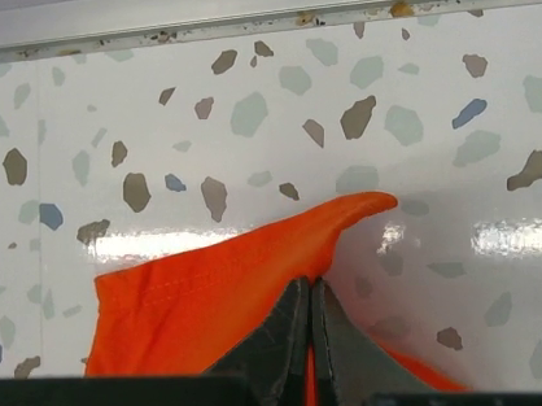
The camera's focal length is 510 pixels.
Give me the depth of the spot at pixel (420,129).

Its depth is about 0.212 m.

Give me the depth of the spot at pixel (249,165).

Its depth is about 0.234 m.

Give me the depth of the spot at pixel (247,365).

Its depth is about 0.084 m.

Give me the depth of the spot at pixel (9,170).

Its depth is about 0.273 m.

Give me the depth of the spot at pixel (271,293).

Its depth is about 0.193 m.

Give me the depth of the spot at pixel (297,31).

Its depth is about 0.230 m.

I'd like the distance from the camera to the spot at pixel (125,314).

Depth: 0.247 m.

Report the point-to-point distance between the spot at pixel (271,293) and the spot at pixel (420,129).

Somewhere around 0.093 m.

